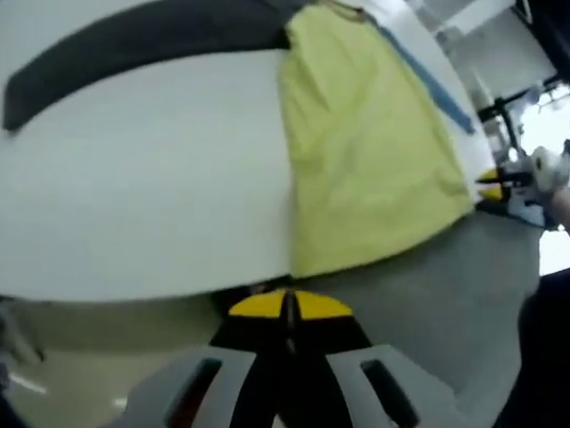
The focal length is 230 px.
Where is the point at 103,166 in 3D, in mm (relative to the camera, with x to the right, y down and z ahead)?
(-119, -28, 110)

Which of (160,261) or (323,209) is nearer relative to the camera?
(160,261)

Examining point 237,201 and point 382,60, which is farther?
point 382,60

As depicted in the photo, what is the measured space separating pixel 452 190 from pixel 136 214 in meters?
0.387

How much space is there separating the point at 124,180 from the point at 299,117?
5.66 inches

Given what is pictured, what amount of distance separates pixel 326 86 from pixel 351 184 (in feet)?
0.327

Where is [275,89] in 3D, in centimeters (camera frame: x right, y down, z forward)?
(-0.9, -10.8, 17.6)

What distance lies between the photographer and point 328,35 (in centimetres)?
22.1

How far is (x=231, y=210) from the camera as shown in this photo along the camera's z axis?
0.145 meters

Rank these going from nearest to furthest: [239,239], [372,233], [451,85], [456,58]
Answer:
[239,239] < [372,233] < [451,85] < [456,58]

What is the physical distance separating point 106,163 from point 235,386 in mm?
145

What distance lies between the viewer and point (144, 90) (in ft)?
0.414

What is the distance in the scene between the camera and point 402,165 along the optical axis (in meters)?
0.230

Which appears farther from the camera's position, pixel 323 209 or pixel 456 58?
pixel 456 58

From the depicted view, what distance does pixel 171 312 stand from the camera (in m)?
0.128

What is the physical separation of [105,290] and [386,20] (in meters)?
0.701

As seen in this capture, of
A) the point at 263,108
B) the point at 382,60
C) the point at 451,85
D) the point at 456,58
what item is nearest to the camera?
the point at 263,108

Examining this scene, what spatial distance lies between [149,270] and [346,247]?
0.146 m

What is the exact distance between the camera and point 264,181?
15.8 cm

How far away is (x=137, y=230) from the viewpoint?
0.117 meters

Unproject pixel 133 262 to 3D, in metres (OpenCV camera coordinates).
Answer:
(-0.092, 0.031, 0.112)

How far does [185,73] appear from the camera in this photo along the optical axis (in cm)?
14.2

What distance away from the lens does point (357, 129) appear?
0.202 metres
